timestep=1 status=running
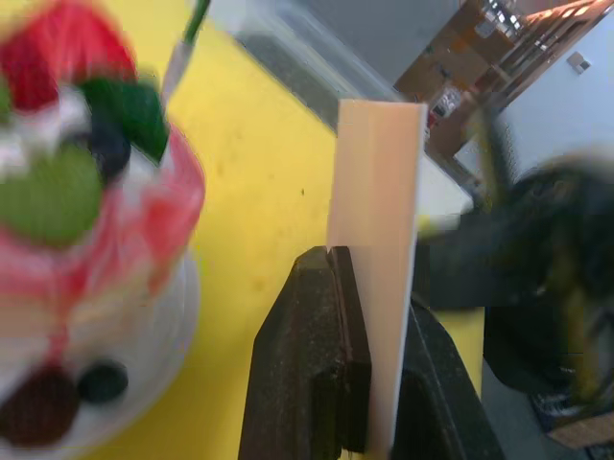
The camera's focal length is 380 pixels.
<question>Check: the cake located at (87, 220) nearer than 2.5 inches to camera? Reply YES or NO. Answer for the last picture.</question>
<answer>NO</answer>
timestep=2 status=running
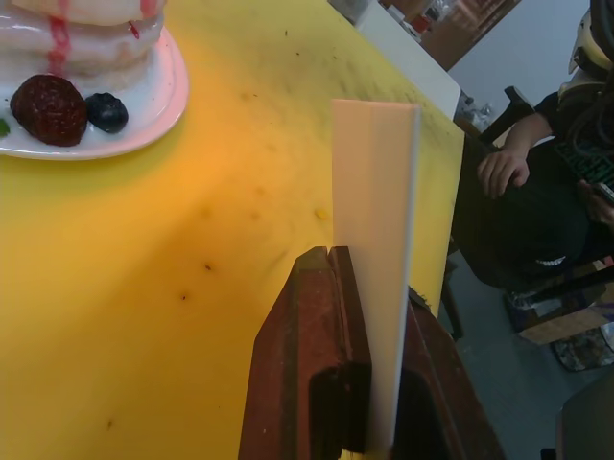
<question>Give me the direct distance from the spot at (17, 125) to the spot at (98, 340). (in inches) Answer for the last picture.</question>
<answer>About 2.6 inches, straight-line.</answer>
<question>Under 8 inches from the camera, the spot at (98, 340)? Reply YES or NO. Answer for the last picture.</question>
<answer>YES</answer>
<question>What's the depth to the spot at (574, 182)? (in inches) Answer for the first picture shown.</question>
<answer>5.6 inches, roughly.</answer>
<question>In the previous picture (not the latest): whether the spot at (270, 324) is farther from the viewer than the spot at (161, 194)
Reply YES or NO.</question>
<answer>NO</answer>
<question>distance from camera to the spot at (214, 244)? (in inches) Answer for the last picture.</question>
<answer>5.7 inches, roughly.</answer>
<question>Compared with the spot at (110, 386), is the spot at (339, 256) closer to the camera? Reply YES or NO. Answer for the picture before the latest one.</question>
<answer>YES</answer>
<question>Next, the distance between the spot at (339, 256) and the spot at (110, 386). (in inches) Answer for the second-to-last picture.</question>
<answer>Around 3.5 inches.</answer>
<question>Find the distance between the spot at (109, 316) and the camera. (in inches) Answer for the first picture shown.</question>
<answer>It's about 4.2 inches away.</answer>
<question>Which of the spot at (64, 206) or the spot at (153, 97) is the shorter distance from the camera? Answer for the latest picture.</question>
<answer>The closer one is the spot at (64, 206).</answer>
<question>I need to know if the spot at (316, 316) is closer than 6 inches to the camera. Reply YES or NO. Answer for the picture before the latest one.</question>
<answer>YES</answer>
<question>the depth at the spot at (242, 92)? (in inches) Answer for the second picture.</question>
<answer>Around 8.2 inches.</answer>
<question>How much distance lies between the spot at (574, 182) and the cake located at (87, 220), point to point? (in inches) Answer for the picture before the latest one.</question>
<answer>approx 6.3 inches</answer>
